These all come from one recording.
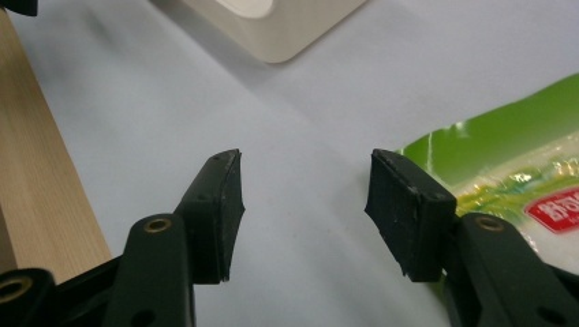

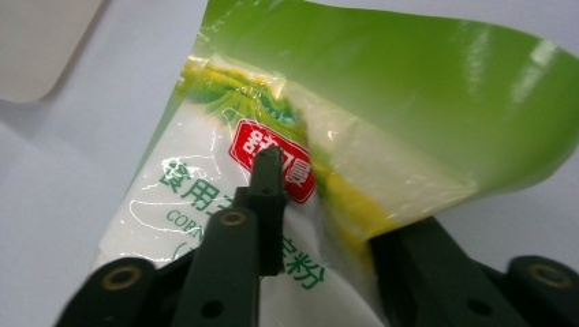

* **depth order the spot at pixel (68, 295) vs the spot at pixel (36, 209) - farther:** spot at pixel (36, 209)
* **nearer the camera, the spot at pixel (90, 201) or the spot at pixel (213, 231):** spot at pixel (213, 231)
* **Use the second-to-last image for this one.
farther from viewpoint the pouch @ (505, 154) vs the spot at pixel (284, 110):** spot at pixel (284, 110)
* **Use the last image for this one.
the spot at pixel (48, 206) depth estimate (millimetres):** 169
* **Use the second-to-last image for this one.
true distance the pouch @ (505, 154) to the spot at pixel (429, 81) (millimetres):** 67
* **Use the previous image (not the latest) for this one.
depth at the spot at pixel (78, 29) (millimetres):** 307
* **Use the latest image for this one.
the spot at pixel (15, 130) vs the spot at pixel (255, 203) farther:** spot at pixel (15, 130)
